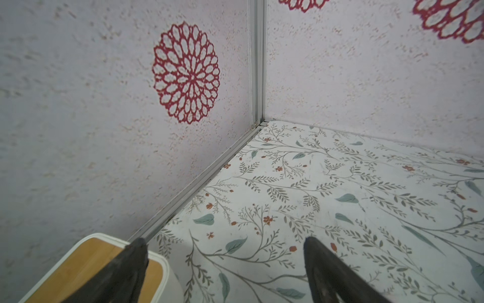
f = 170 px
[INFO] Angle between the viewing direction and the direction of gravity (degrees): 56 degrees
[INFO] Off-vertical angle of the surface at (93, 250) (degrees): 88 degrees
